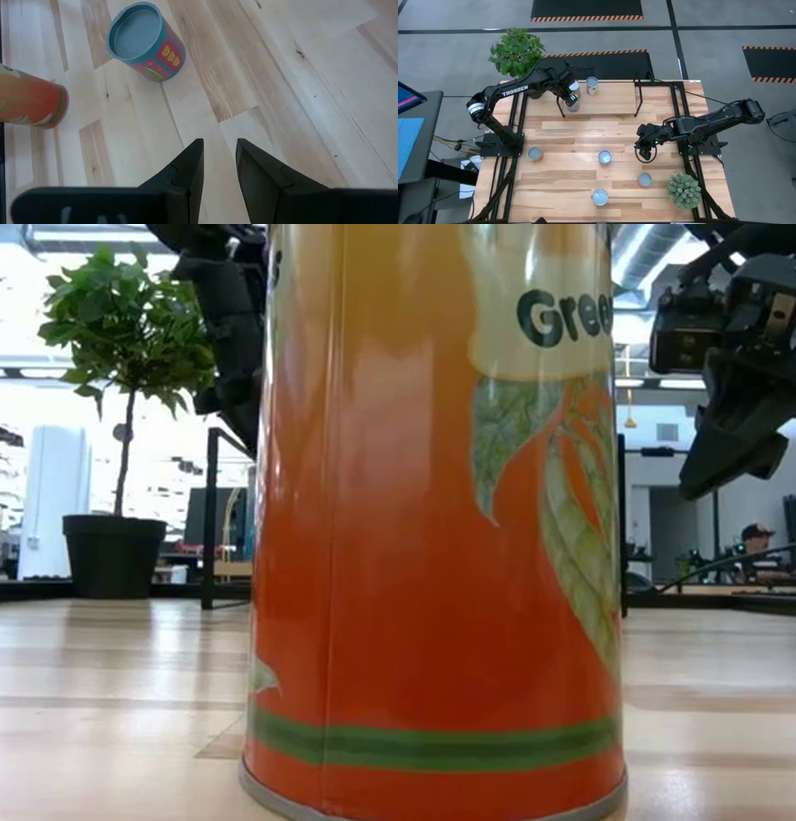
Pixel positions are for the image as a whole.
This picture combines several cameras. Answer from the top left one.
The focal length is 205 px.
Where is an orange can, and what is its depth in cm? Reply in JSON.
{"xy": [32, 99], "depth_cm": 24.2}
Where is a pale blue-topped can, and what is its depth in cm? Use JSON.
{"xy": [146, 42], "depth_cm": 19.9}
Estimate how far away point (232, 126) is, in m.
0.20
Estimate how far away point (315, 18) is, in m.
0.20
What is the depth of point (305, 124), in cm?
18.3
